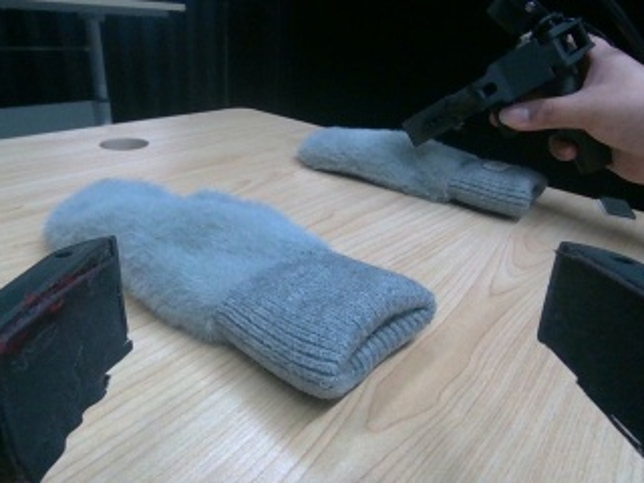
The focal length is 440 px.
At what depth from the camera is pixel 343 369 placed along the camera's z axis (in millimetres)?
163

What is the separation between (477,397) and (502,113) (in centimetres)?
23.6

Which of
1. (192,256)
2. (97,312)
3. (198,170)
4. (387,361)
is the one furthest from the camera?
(198,170)

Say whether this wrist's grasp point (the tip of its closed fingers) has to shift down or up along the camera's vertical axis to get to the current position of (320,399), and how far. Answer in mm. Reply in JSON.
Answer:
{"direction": "down", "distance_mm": 55}

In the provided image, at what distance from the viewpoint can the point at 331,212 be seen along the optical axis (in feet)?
1.121

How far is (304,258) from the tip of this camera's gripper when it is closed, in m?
0.097

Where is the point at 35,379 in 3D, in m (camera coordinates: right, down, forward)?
(-0.041, 0.020, 0.059)

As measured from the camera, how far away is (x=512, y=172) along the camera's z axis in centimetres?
36.2

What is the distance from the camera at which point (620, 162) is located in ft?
1.075

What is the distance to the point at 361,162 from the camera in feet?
1.327

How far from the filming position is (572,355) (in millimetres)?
91

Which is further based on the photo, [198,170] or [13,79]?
[13,79]

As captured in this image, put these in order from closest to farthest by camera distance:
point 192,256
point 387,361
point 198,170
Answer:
point 387,361 → point 192,256 → point 198,170

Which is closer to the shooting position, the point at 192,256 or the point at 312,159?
the point at 192,256

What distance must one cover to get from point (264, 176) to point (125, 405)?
0.272m

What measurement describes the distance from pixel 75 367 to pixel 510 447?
0.500ft

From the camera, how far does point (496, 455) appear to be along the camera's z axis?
0.158 metres

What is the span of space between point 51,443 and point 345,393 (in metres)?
0.127

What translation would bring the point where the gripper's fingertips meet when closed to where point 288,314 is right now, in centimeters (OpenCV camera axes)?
(-1.5, 2.1, 5.8)

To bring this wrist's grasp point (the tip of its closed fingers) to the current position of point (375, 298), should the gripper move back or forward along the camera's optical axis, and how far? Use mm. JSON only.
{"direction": "forward", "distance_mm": 66}

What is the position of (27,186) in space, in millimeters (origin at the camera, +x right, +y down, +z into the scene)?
(-237, -45, 333)

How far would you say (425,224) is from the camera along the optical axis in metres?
0.338

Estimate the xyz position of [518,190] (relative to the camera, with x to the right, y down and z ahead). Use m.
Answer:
(0.151, -0.040, 0.348)

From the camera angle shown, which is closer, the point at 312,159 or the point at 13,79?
the point at 312,159

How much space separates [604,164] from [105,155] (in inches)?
17.03

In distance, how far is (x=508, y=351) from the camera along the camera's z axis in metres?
0.212
